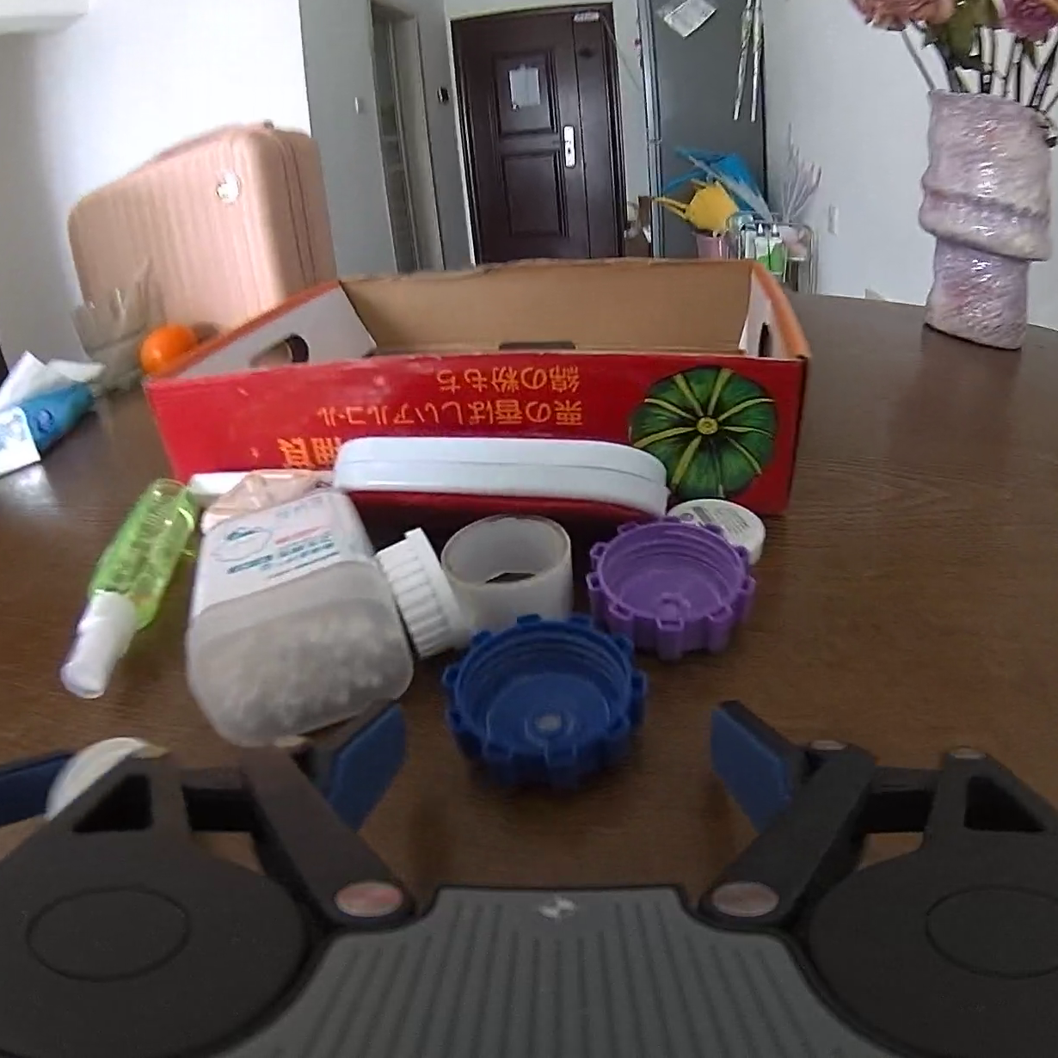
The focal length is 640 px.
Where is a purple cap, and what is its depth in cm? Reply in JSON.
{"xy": [669, 586], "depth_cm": 19.7}
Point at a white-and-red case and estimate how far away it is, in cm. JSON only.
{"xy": [497, 474], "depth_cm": 21.8}
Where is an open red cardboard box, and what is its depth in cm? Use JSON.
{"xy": [471, 409], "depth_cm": 25.6}
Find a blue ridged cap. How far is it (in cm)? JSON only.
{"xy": [544, 700], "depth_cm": 16.6}
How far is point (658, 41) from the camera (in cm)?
212.2
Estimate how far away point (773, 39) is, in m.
1.835
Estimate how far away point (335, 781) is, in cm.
9.6
